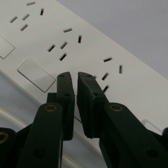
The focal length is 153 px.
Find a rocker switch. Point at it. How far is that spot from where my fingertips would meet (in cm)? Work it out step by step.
Where the fingertips would meet: pixel (77, 86), depth ≈ 11.2 cm
Rocker switch: pixel (36, 75), depth ≈ 12.1 cm
Ahead = object depth - fingertip depth = 12.1 - 11.2 = 0.9 cm
Right of the fingertips ≈ -3.2 cm
Down from the fingertips ≈ -0.9 cm
Total distance = √(ahead² + right² + down²) = √(0.9² + (-3.2)² + (-0.9)²) = 3.4 cm
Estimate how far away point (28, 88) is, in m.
0.118
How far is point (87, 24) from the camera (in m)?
0.138
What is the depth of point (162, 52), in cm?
16.3
